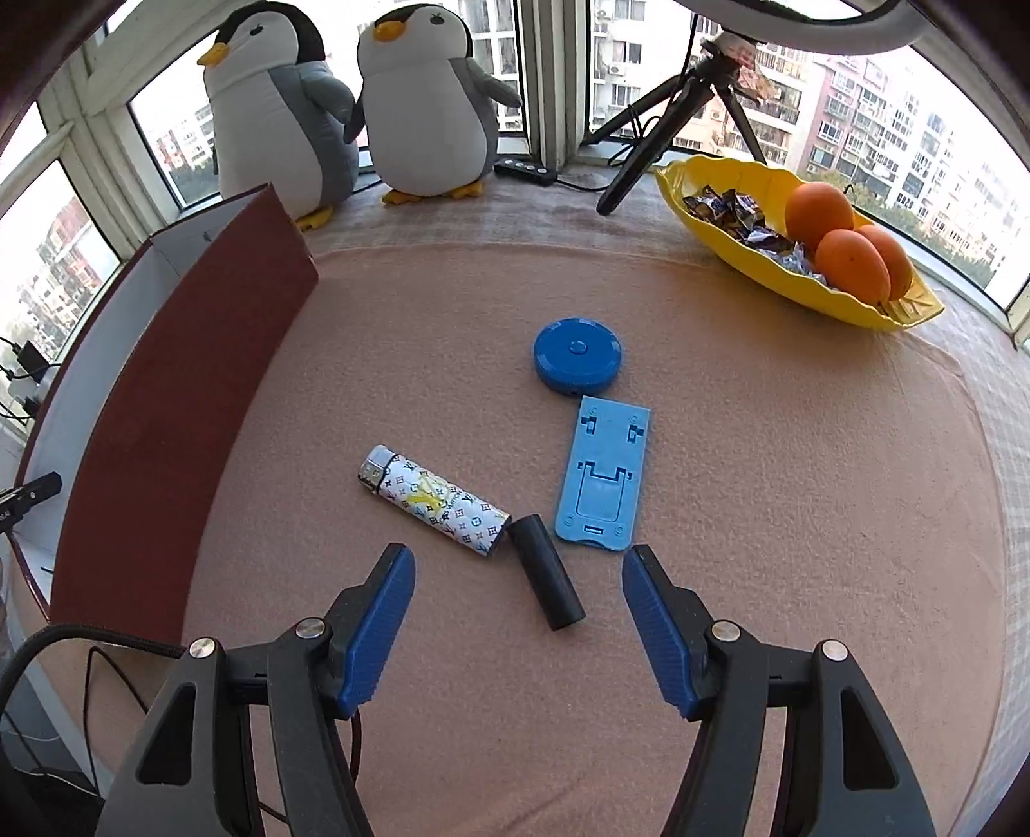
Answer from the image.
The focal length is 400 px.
how wide is the patterned lighter, more than 5 centimetres? Write 1 for yes and 0 for no. 0
Ignore everything else; how wide is the round blue disc? Roughly is fine. Spell it out. five centimetres
When you look at this photo, can you tell me which of the two, the patterned lighter or the round blue disc, is positioned farther away from the camera that took it? the round blue disc
distance camera the yellow dish
Roughly is fine. Spell it out. twenty-six centimetres
